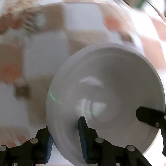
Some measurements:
How far is the white bowl at x=105, y=100 located from the spot at pixel x=37, y=62? Answer in a sentence. -> The distance from the white bowl at x=105, y=100 to the spot at pixel x=37, y=62 is 96 mm.
From the camera's point of view, is the spot at pixel x=16, y=20 more than 200 mm away? Write 1 for yes and 0 for no. -> 0
In this picture, how far from the camera is the white bowl at x=105, y=100? Answer in a sentence. -> The white bowl at x=105, y=100 appears at a camera distance of 130 mm.
Guess how far the checkered tabletop at x=8, y=58 is from the lens. Answer in a sentence. -> In camera coordinates, the checkered tabletop at x=8, y=58 has a depth of 119 mm.
Estimate the camera's range to the spot at pixel x=28, y=115. Answer in a sentence. -> In this image, the depth of the spot at pixel x=28, y=115 is roughly 115 mm.
depth from camera for the spot at pixel x=139, y=69
Answer in a sentence. -> Along the camera's viewing axis, the spot at pixel x=139, y=69 is 104 mm out.
What is the distance between the spot at pixel x=139, y=69 and the spot at pixel x=15, y=134, measured point to point? Answer in a sentence. -> The distance from the spot at pixel x=139, y=69 to the spot at pixel x=15, y=134 is 170 mm.
Can you tell how far the spot at pixel x=5, y=95 is from the camera? Answer in a sentence. -> The camera's distance to the spot at pixel x=5, y=95 comes out to 113 mm.
